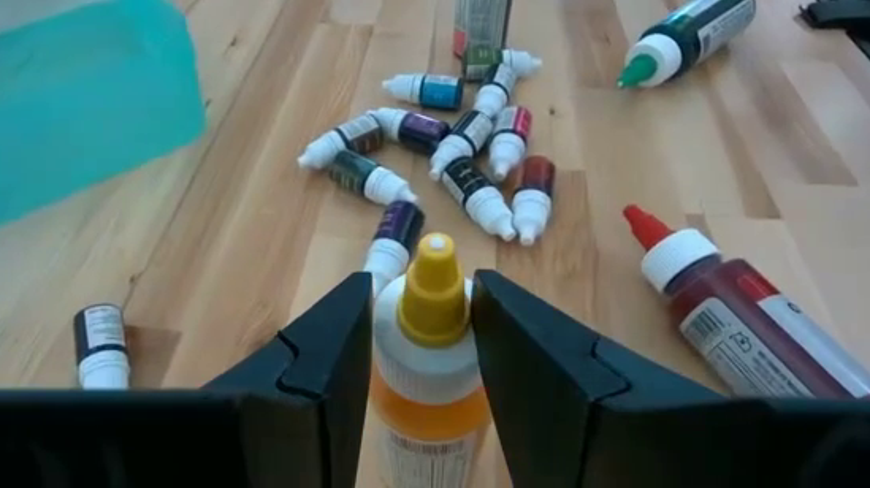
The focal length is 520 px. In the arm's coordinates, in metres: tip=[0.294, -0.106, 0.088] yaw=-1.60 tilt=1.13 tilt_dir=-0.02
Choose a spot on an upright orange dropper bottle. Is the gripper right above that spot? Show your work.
Upright orange dropper bottle: at (427, 377)
Going straight down, the gripper lands at: (426, 297)
Offset right in the picture ≈ -0.001 m
Offset up in the picture ≈ -0.016 m
Picture right, in the arm's axes = (cos(yaw), sin(yaw)) = (cos(-1.60), sin(-1.60)) = (-0.029, -1.000)
Picture up, in the arm's axes = (-sin(yaw), cos(yaw)) = (1.000, -0.029)
Move = offset right * picture right + offset up * picture up = -0.001 * (-0.029, -1.000) + (-0.016) * (1.000, -0.029) = (-0.016, 0.001) m
Target = tip + move = (0.294, -0.106) + (-0.016, 0.001) = (0.278, -0.105) m
Distance to move = sqrt((-0.016)^2 + 0.001^2) = 0.016 m
Lined up (within 0.02 m)? 0.016 < 0.02, so yes
